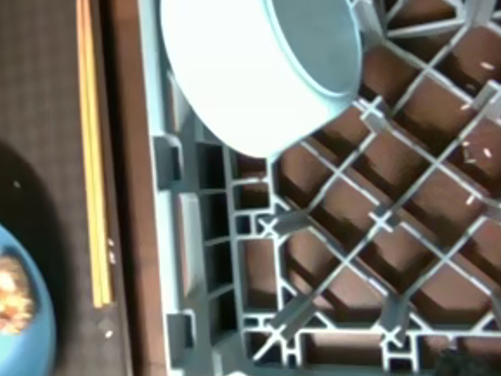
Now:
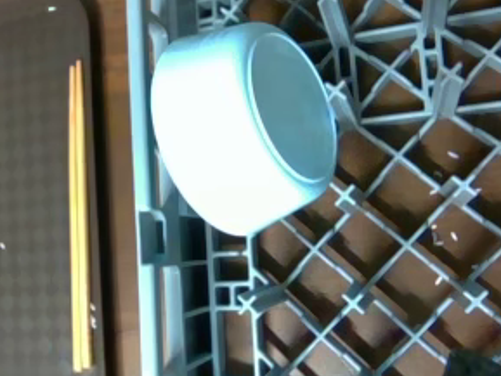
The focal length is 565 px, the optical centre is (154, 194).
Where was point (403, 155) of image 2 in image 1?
[432, 67]
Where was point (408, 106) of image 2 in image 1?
[438, 14]
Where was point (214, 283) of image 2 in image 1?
[233, 211]
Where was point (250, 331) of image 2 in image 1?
[272, 259]
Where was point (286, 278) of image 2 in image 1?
[309, 204]
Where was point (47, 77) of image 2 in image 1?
[54, 7]
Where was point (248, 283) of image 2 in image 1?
[269, 210]
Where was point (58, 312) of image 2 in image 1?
[76, 249]
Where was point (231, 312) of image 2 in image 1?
[252, 241]
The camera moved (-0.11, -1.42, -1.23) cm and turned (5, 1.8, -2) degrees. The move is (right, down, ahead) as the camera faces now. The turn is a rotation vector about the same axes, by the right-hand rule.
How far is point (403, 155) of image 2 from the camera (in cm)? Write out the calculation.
Same point in image 1: (432, 67)
Lens distortion: small
Corrected for the turn = (432, 67) rotated by (-5, -1.8, 2) degrees = (410, 129)
Shift in y = 129 - 155 = -26 px
Pixels from centre = 129 - 194 = -65 px
Depth = (focal length * move down - pixels from centre * move ahead) / shift = (565 * (-1.42) - (-65) * (-1.23)) / (-26) = (-802.3 - 79.95) / (-26) = -882.25 / (-26) = 33.9 cm
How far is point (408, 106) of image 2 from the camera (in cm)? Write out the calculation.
Same point in image 1: (438, 14)
Lens distortion: small
Corrected for the turn = (438, 14) rotated by (-5, -1.8, 2) degrees = (415, 78)
Shift in y = 78 - 106 = -28 px
Pixels from centre = 78 - 194 = -116 px
Depth = (focal length * move down - pixels from centre * move ahead) / shift = (565 * (-1.42) - (-116) * (-1.23)) / (-28) = (-802.3 - 142.68) / (-28) = -944.98 / (-28) = 33.7 cm
